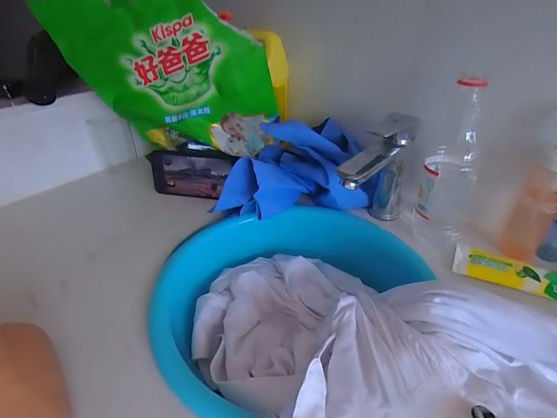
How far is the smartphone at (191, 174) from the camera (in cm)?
57.7
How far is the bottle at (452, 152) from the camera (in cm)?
44.2
